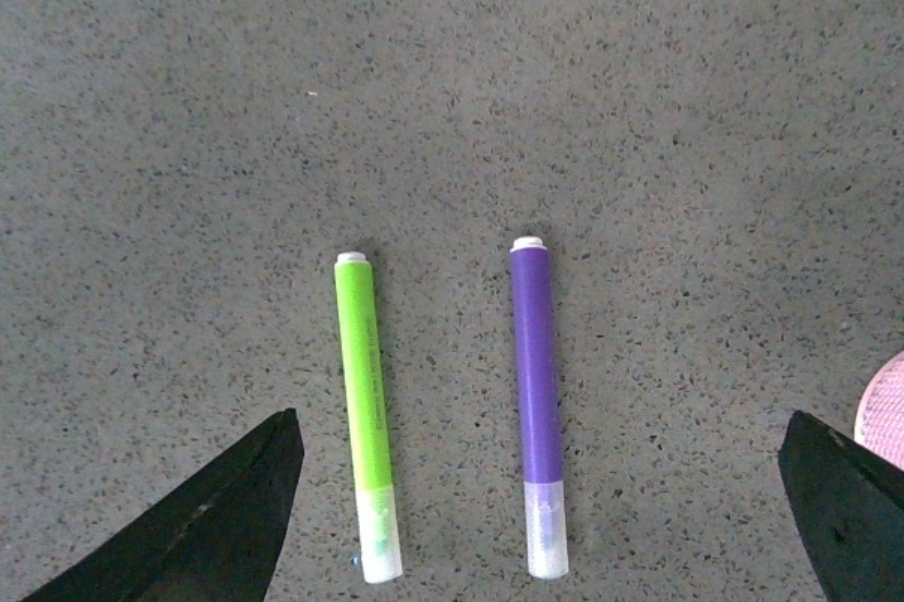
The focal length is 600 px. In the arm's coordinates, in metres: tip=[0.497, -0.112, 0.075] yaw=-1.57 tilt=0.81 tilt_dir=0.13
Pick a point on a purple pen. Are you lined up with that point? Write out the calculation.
Purple pen: pixel (547, 562)
Where the gripper would land, going straight down: (543, 462)
Gap right in the picture ≈ 0.002 m
Gap up in the picture ≈ -0.037 m
Picture right, in the arm's axes = (cos(yaw), sin(yaw)) = (cos(-1.57), sin(-1.57)) = (0.001, -1.000)
Picture up, in the arm's axes = (-sin(yaw), cos(yaw)) = (1.000, 0.001)
Move = gap right * picture right + gap up * picture up = 0.002 * (0.001, -1.000) + (-0.037) * (1.000, 0.001) = (-0.037, -0.002) m
Target = tip + move = (0.497, -0.112) + (-0.037, -0.002) = (0.460, -0.114) m
Distance to move = sqrt((-0.037)^2 + (-0.002)^2) = 0.037 m
Lined up (within 0.02 m)? 0.037 >= 0.02, so no
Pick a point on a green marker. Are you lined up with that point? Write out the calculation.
Green marker: pixel (381, 559)
Where the gripper would land, going straight down: (543, 462)
Gap right in the picture ≈ -0.063 m
Gap up in the picture ≈ -0.038 m
Picture right, in the arm's axes = (cos(yaw), sin(yaw)) = (cos(-1.57), sin(-1.57)) = (0.001, -1.000)
Picture up, in the arm's axes = (-sin(yaw), cos(yaw)) = (1.000, 0.001)
Move = gap right * picture right + gap up * picture up = -0.063 * (0.001, -1.000) + (-0.038) * (1.000, 0.001) = (-0.038, 0.063) m
Target = tip + move = (0.497, -0.112) + (-0.038, 0.063) = (0.459, -0.049) m
Distance to move = sqrt((-0.038)^2 + 0.063^2) = 0.074 m
Lined up (within 0.02 m)? 0.074 >= 0.02, so no
